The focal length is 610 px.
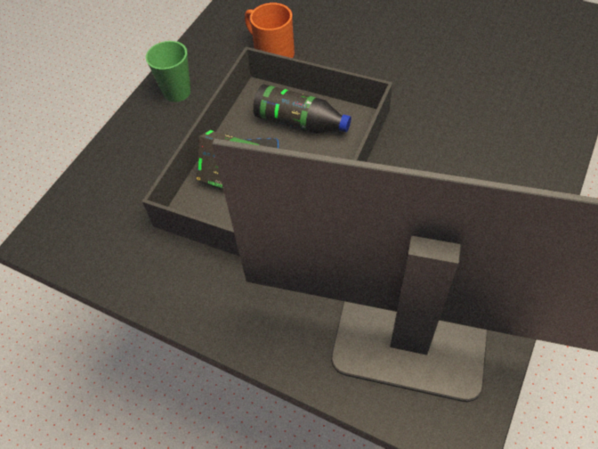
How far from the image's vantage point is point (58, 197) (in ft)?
3.646

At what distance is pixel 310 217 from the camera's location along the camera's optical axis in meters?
0.723

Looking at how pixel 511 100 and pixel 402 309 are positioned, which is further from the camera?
pixel 511 100

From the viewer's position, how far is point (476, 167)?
1.104 m

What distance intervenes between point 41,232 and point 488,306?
0.758 m

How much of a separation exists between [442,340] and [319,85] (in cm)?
55.5

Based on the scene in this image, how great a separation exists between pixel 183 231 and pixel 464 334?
0.480 m

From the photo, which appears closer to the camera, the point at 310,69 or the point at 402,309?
the point at 402,309

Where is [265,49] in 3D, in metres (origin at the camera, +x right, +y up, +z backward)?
(-0.068, 0.355, -1.240)

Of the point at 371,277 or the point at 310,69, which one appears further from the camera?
the point at 310,69

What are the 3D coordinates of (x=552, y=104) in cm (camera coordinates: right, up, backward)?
(48.4, 22.9, -117.8)

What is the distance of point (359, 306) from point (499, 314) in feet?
0.734

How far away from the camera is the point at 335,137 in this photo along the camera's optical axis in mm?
1154

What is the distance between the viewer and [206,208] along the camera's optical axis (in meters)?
1.077

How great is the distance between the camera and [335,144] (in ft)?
3.753

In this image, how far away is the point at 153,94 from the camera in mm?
1247

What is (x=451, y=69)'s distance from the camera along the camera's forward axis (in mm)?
1244

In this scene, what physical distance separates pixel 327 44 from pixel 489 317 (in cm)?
72.8

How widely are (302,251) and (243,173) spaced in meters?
0.160

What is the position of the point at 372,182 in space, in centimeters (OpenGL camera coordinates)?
(7.7, 4.4, -63.9)

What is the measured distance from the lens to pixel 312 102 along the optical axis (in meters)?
1.119
